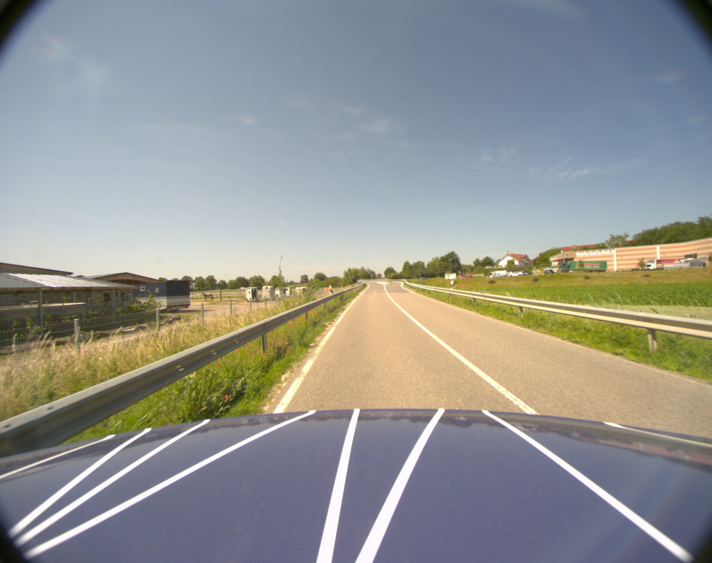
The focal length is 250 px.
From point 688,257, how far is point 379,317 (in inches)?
3690

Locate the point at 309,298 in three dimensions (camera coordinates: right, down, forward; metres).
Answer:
(-3.64, 1.10, 18.82)

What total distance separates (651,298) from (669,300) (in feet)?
4.32

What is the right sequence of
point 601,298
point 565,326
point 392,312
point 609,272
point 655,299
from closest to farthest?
point 565,326 → point 392,312 → point 655,299 → point 601,298 → point 609,272

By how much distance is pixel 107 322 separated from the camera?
17.0 m

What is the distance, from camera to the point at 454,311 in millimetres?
12548

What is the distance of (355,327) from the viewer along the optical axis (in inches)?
353

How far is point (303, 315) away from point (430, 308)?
26.0ft

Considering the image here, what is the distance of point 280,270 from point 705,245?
305ft

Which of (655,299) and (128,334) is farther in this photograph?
(655,299)

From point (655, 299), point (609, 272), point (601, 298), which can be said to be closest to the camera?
point (655, 299)

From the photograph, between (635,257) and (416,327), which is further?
(635,257)

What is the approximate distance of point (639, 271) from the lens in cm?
5835

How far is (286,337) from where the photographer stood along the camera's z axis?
7369 millimetres

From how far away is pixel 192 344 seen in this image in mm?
7365

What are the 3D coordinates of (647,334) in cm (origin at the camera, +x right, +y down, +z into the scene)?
(544, 95, 469)

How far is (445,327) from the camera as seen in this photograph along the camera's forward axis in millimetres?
8581

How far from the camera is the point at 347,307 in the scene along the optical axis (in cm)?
1581

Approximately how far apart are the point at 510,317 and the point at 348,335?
6.72 metres

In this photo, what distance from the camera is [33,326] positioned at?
12097 millimetres

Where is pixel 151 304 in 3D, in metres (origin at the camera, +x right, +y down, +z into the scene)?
(-18.31, 1.82, 22.27)

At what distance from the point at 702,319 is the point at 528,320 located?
33.4ft
